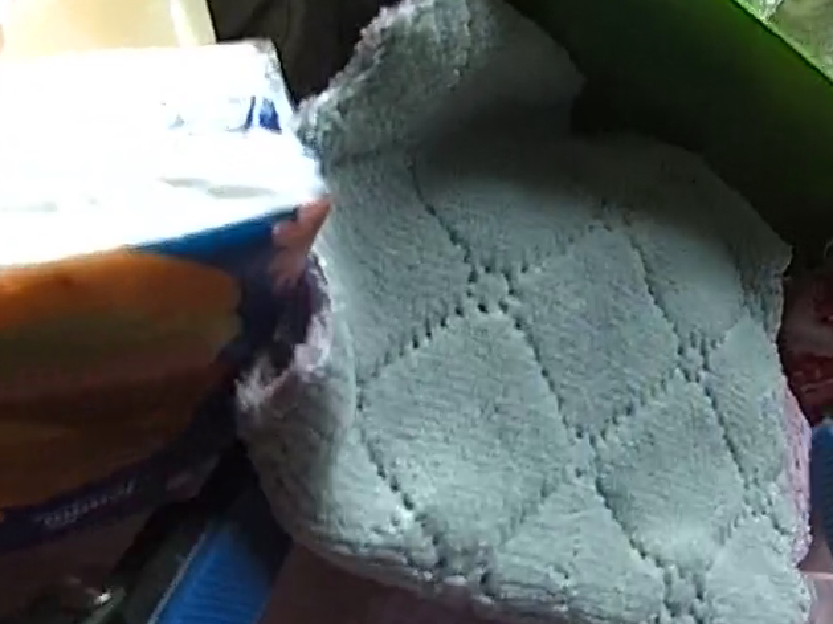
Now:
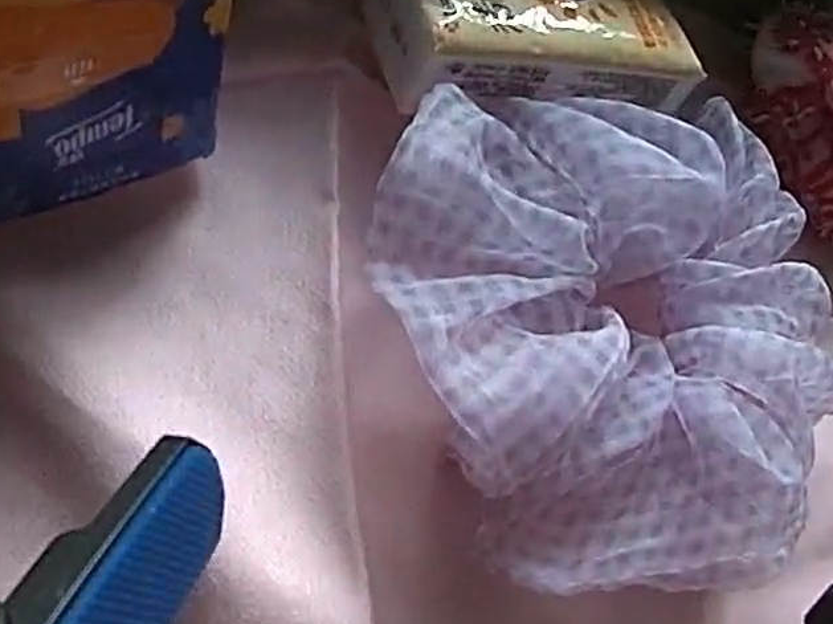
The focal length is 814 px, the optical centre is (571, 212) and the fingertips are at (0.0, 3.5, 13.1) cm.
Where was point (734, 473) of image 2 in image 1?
out of view
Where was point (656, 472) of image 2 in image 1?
out of view
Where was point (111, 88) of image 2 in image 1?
[111, 478]
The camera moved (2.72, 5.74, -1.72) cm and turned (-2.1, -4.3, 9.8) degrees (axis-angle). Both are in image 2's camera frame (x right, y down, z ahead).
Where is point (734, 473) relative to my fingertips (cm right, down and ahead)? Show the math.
In image 1: out of view, so can't triangulate
Estimated depth: about 14.2 cm
Right of the camera: about 3.0 cm
Down from the camera: about 4.8 cm
Offset = (right, down, depth) - fingertips = (3.0, 4.8, 14.2) - (0.0, 3.5, 13.1) = (3.0, 1.3, 1.1) cm
Between the fingers? maybe
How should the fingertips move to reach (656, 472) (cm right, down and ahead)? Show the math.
In image 1: out of view, so can't triangulate
Estimated depth: about 14.4 cm
Right of the camera: about 1.6 cm
Down from the camera: about 4.8 cm
Offset = (right, down, depth) - fingertips = (1.6, 4.8, 14.4) - (0.0, 3.5, 13.1) = (1.6, 1.3, 1.3) cm
Between the fingers? maybe
